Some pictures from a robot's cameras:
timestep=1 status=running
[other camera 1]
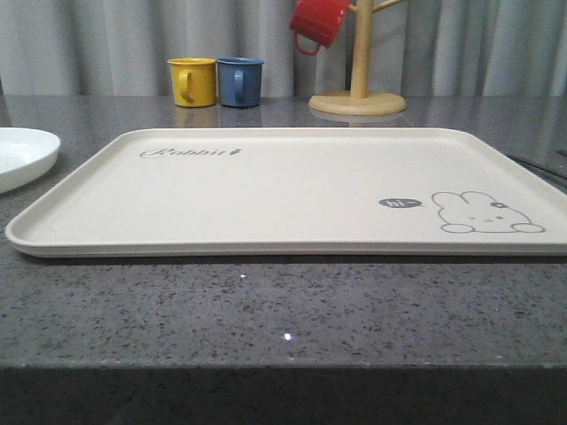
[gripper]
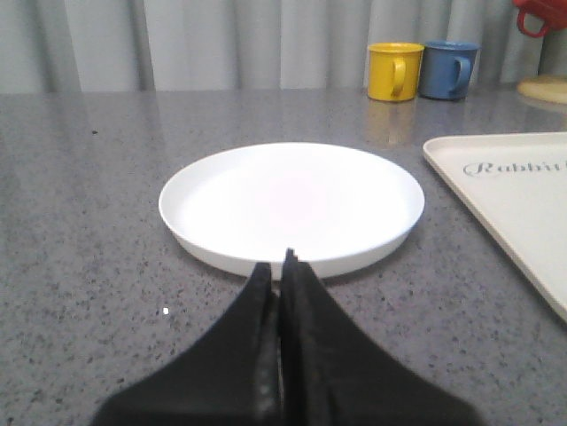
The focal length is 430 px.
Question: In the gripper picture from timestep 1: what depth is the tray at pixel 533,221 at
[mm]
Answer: ~292 mm

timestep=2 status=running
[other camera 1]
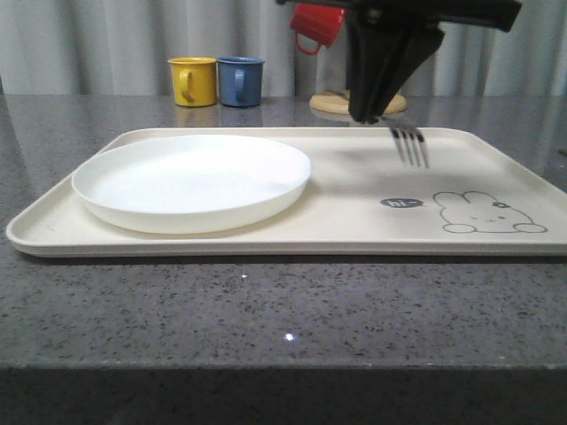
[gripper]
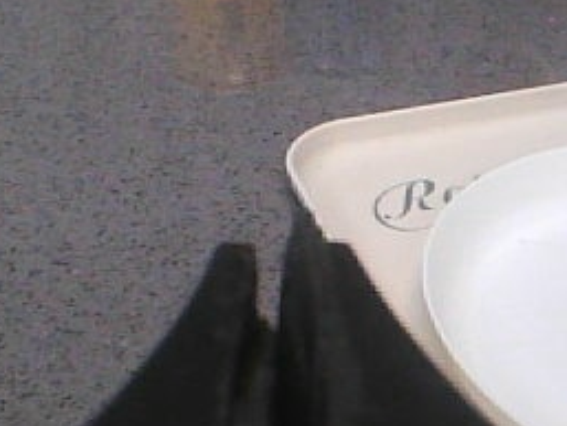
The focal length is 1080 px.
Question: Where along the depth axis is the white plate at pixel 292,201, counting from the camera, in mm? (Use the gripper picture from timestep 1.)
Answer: ~334 mm

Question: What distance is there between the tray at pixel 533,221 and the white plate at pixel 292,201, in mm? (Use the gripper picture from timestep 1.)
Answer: ~166 mm

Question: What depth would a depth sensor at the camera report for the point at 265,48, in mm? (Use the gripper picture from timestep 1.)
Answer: ~682 mm

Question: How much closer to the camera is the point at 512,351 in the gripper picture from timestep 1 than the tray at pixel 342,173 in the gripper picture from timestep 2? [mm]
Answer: 252 mm

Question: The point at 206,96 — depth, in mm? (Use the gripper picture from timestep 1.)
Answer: ~662 mm

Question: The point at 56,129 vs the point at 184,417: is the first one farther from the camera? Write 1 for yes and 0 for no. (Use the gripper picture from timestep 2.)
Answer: 1

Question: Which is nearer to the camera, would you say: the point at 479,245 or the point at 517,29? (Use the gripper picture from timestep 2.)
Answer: the point at 479,245

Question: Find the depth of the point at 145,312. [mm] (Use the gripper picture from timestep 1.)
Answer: ~223 mm

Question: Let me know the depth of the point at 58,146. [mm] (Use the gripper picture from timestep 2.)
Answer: ~472 mm

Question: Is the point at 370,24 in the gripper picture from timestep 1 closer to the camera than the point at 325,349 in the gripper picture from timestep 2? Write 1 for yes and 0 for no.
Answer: 0

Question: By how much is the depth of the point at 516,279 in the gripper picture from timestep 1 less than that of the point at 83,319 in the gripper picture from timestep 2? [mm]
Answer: 134 mm

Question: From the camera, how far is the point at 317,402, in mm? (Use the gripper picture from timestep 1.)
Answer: ~66 mm

